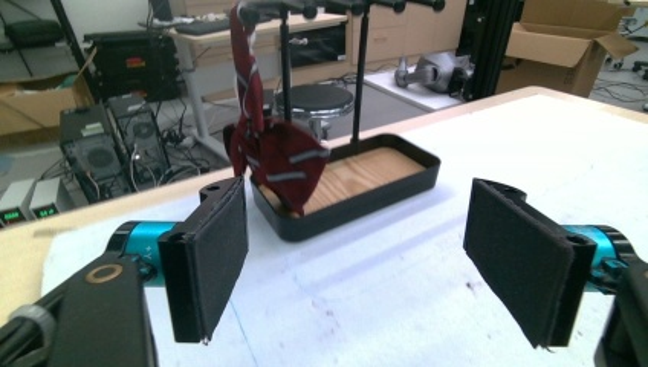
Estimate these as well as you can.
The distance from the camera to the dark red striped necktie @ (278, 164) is 26.1 cm.
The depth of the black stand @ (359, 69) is 36.9 cm.
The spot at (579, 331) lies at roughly 23.2 cm from the camera.
